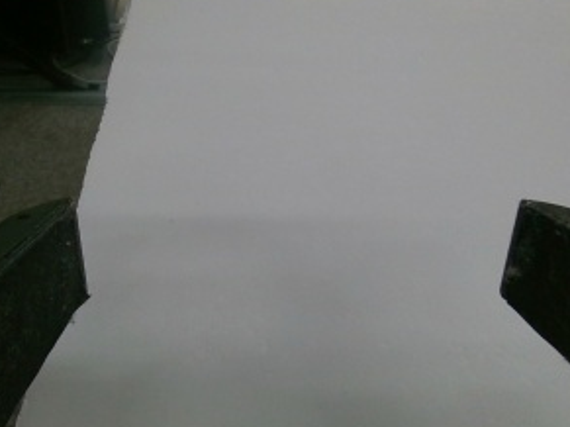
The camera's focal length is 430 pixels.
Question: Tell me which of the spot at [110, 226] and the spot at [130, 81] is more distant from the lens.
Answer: The spot at [130, 81].

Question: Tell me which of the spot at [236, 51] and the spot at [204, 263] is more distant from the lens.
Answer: The spot at [236, 51].

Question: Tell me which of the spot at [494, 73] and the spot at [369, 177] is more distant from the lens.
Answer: The spot at [494, 73].

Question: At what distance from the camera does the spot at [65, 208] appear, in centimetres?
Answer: About 8.8 centimetres.

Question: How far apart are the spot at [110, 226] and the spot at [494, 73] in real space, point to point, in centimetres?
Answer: About 28.1 centimetres.

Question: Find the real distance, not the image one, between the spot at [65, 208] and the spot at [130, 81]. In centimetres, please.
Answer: About 19.7 centimetres.

